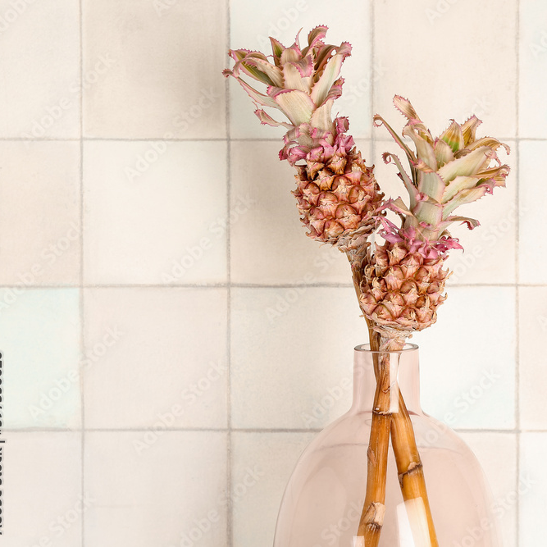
Looking at the pineapple crown leaves @ (439, 177), how wide is it? (in cm) A rough figure will do. Answer: ~8 cm
Looking at the vase neck @ (398, 377), how wide is it? (in cm) A rough figure will do. Answer: ~4 cm
Looking at the decorative pineapple @ (426, 220), how wide is it? (in cm) A rough figure will do. Answer: ~5 cm
